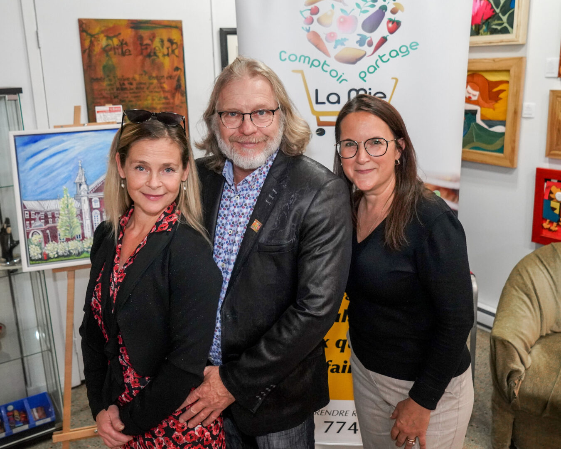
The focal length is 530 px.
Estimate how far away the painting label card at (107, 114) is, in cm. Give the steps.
Endpoints: (95, 112), (122, 112)
True span ≈ 15.6 cm
Span in the image = 122 - 95 = 27 px
Depth = focal length × true span / span in the image = 530 × 15.6 / 27 = 306.2 cm
